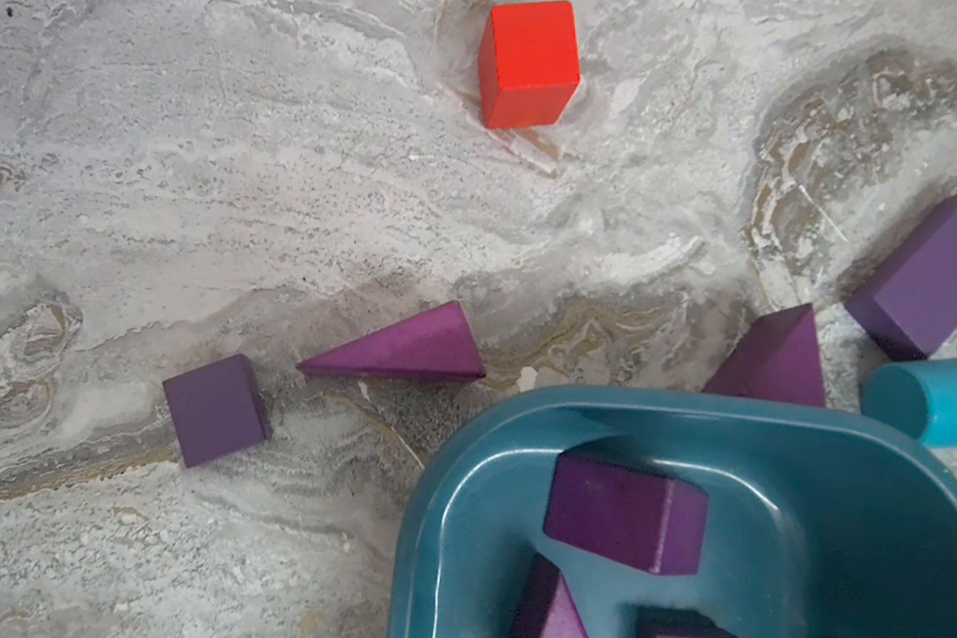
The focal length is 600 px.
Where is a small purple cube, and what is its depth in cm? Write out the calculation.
Position in the image: (219, 417)
Endpoints: (173, 424), (259, 396)
Size in pixels = sqrt((259 - 173)^2 + (424 - 396)^2) = 90 px
Actual size ≈ 3.1 cm
Depth = focal length * actual size / size in pixels = 600 * 3.1 / 90 = 20.7 cm
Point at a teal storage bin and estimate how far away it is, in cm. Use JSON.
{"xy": [851, 565], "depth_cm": 19.5}
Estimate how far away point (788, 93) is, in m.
0.238
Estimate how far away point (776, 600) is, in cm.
21.5
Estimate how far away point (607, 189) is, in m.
0.232
